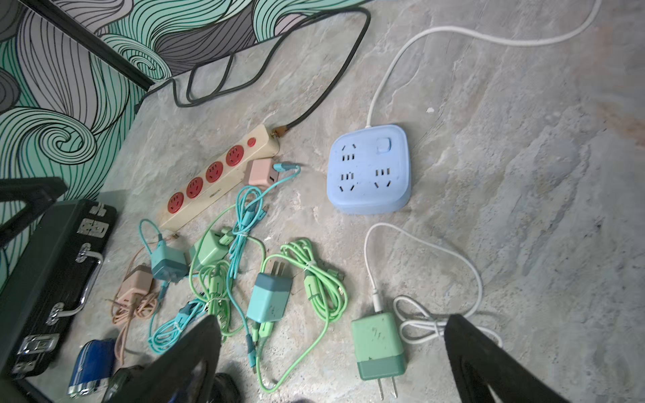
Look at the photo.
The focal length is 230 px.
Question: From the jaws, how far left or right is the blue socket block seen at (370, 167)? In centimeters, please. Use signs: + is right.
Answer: +4.8

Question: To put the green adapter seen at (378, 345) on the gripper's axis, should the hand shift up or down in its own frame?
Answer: down

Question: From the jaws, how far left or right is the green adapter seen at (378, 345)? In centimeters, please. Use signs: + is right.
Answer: +4.6

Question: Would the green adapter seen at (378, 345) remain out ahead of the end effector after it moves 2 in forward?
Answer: yes

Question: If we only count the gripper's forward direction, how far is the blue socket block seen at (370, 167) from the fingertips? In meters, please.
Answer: 0.192

